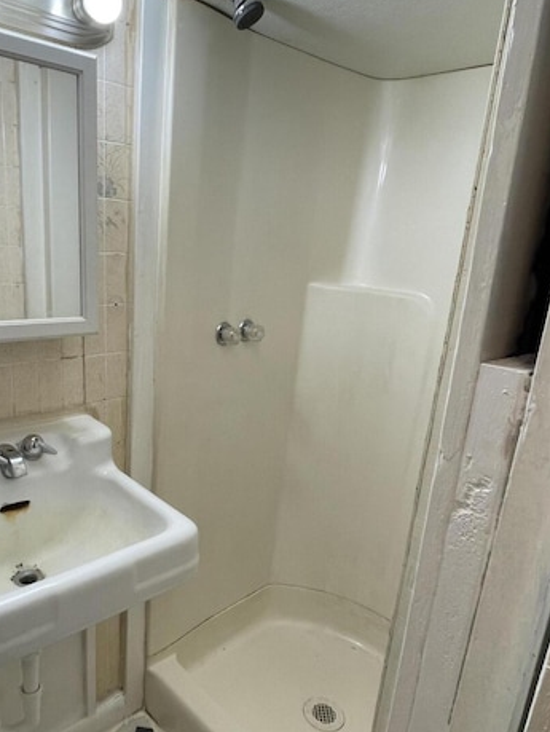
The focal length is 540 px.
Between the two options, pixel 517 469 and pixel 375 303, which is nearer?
pixel 517 469

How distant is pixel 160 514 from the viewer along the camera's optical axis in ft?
3.52

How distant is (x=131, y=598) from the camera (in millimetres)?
915

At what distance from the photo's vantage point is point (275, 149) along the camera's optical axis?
1.54 metres

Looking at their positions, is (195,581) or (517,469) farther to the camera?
(195,581)

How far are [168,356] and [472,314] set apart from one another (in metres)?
0.98

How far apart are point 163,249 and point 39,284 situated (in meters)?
0.33

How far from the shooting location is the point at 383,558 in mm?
1886

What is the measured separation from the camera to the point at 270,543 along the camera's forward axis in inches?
76.9

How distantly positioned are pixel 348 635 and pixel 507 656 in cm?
159

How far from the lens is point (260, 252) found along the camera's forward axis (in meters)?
1.59

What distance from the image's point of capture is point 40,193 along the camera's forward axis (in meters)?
1.07

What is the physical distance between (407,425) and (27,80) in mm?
1406

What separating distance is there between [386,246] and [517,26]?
4.53 ft

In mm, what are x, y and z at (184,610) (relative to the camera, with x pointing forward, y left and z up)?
(1642, 299, -789)

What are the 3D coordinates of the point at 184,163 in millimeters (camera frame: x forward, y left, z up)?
(1300, 229, 478)

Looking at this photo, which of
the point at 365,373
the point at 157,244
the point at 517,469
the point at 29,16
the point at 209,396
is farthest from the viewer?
the point at 365,373

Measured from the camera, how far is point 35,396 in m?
1.15

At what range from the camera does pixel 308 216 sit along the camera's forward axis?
1.73 metres

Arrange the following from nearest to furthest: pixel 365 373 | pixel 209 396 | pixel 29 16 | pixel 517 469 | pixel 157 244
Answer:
pixel 517 469
pixel 29 16
pixel 157 244
pixel 209 396
pixel 365 373

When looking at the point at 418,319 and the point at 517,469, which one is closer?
the point at 517,469

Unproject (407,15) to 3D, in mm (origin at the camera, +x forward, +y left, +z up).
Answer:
(1293, -268, 754)

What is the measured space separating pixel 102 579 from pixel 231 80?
119cm
